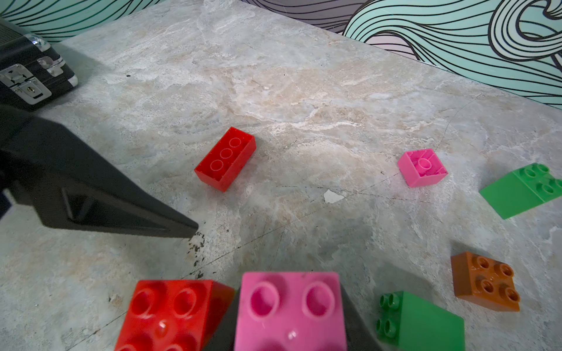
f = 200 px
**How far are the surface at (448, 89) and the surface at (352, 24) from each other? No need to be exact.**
roughly 0.22 m

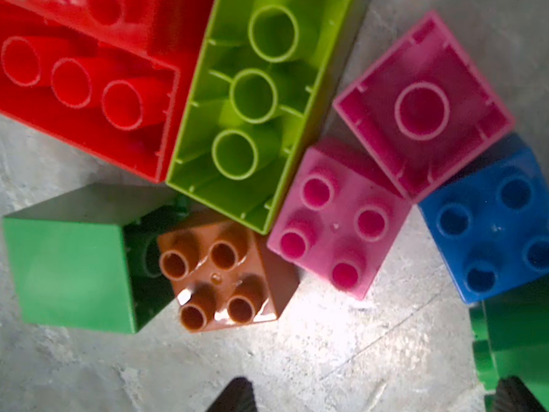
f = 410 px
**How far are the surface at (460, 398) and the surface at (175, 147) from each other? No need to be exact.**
roughly 0.12 m

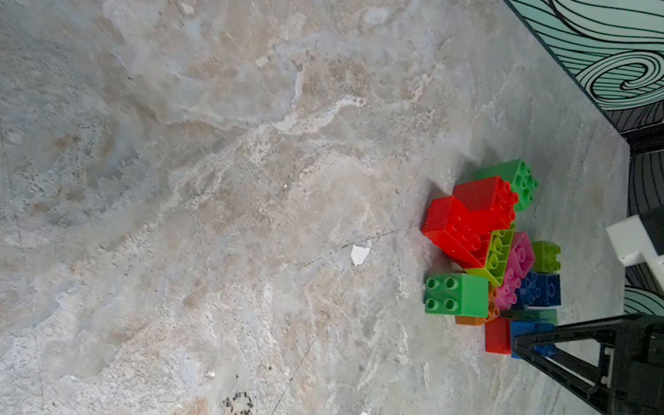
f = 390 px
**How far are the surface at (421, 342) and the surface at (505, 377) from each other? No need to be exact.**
roughly 0.15 m

